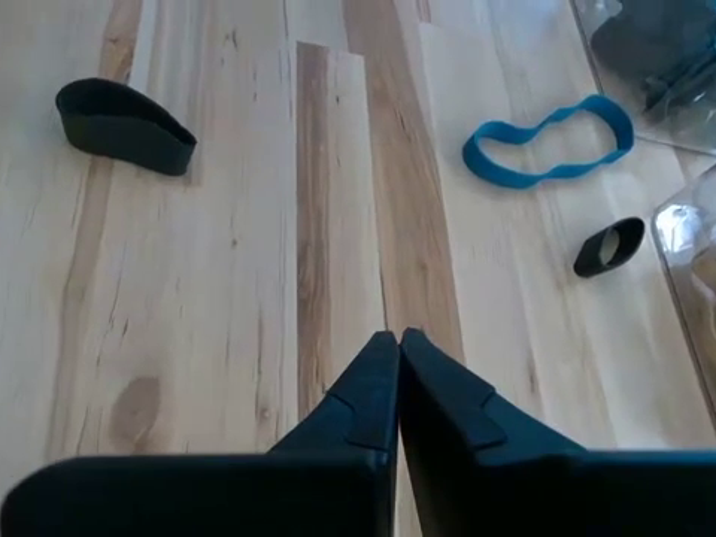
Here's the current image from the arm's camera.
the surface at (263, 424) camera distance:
205 millimetres
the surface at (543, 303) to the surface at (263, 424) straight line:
173 millimetres
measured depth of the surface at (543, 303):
282 millimetres
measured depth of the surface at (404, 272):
258 millimetres
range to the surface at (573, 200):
325 millimetres
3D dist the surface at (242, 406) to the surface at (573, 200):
251 millimetres
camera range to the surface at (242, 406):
204 millimetres
